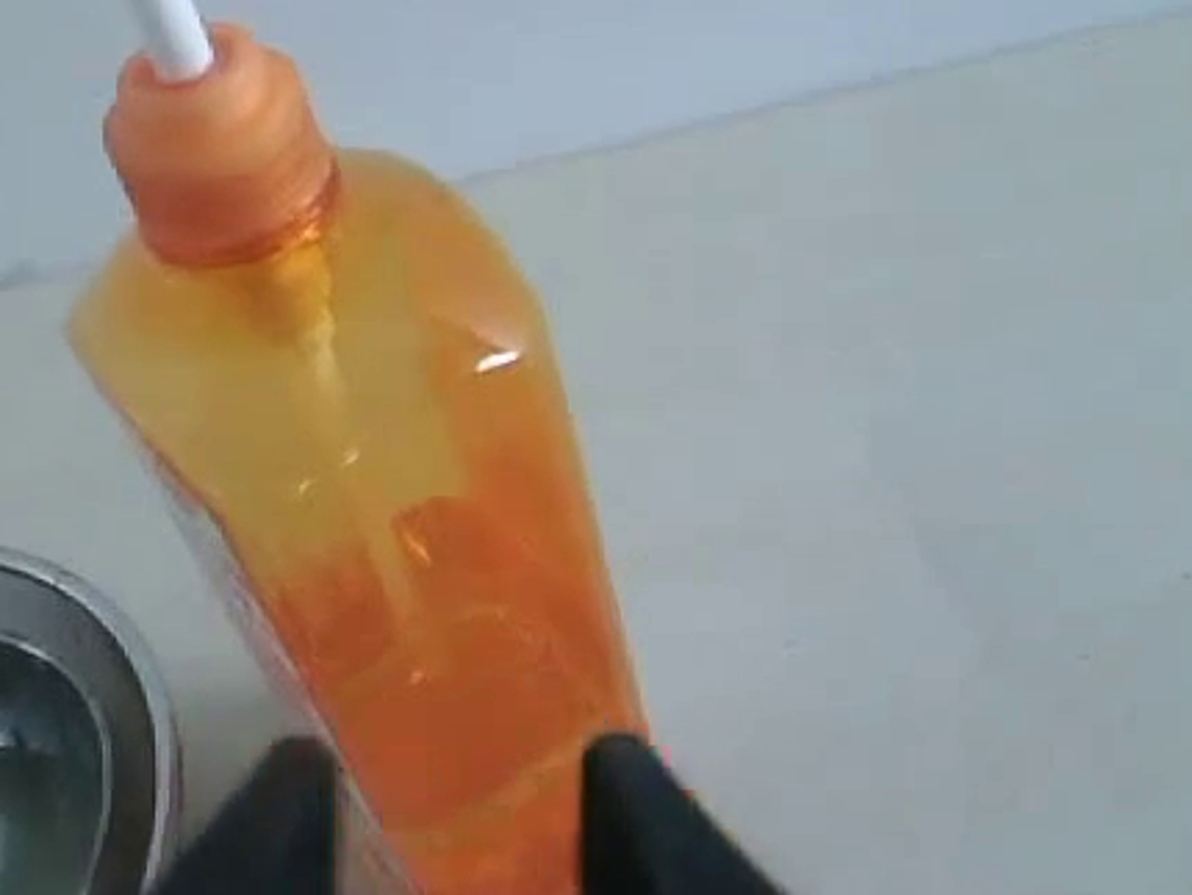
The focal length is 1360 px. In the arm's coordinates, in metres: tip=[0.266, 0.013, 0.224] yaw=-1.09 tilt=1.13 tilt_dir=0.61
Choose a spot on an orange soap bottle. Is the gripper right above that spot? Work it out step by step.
Orange soap bottle: pixel (375, 494)
Going straight down, the gripper lands: below the picture
Error right in the picture ≈ -0.031 m
Error up in the picture ≈ 0.102 m
Picture right, in the arm's axes = (cos(yaw), sin(yaw)) = (cos(-1.09), sin(-1.09)) = (0.462, -0.887)
Picture up, in the arm's axes = (-sin(yaw), cos(yaw)) = (0.887, 0.462)
Move = error right × picture right + error up × picture up = -0.031 × (0.462, -0.887) + 0.102 × (0.887, 0.462) = (0.076, 0.075) m
Target = tip + move = (0.266, 0.013) + (0.076, 0.075) = (0.342, 0.088) m
Length of the move = √(0.076² + 0.075²) = 0.107 m
Lined up (within 0.02 m)? 0.107 ≥ 0.02, so no
